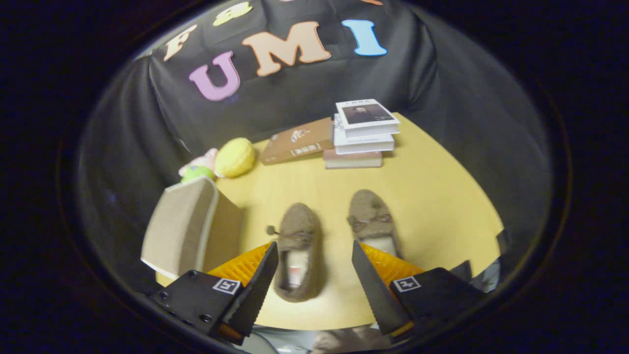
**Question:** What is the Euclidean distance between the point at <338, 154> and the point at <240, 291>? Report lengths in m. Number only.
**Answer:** 0.436

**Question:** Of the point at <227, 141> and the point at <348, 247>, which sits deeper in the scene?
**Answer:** point at <227, 141>

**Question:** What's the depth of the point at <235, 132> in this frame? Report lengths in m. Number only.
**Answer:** 0.835

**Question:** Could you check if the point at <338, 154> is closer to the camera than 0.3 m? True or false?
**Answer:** false

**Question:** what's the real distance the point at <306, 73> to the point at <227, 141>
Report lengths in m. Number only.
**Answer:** 0.664

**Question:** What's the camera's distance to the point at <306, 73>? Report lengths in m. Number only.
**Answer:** 0.600

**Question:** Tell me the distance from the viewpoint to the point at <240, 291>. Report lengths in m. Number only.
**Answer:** 0.061

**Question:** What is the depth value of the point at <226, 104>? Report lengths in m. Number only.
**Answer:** 0.687

